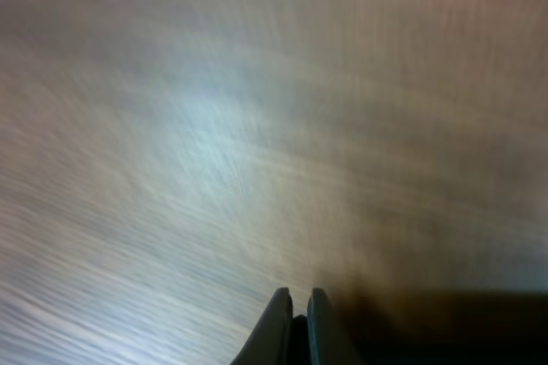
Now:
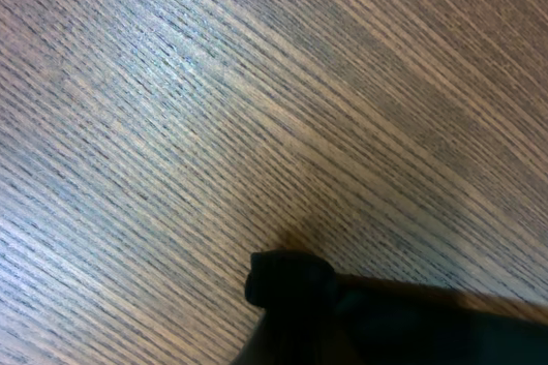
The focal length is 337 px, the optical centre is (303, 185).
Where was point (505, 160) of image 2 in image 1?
[445, 126]
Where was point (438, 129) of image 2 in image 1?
[383, 124]
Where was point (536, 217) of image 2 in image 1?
[492, 160]
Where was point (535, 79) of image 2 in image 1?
[442, 61]
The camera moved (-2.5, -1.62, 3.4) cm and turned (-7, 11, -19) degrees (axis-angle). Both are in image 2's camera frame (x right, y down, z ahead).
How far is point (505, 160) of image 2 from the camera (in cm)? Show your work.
Same point in image 1: (445, 126)
Lens distortion: small
Corrected for the turn = (445, 126) rotated by (7, -11, 19) degrees = (394, 126)
Disparity in x = 394 - 505 = -111 px
Pixels from centre = 394 - 303 = 91 px
Depth = (focal length * move right - pixels from centre * move ahead) / disparity = (337 * (-2.5) - 91 * 3.4) / (-111) = (-842.5 - 309.4) / (-111) = -1151.9 / (-111) = 10.4 cm
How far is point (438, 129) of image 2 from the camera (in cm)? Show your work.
Same point in image 1: (383, 124)
Lens distortion: small
Corrected for the turn = (383, 124) rotated by (7, -11, 19) degrees = (341, 103)
Disparity in x = 341 - 438 = -97 px
Pixels from centre = 341 - 303 = 38 px
Depth = (focal length * move right - pixels from centre * move ahead) / disparity = (337 * (-2.5) - 38 * 3.4) / (-97) = (-842.5 - 129.2) / (-97) = -971.7 / (-97) = 10.0 cm
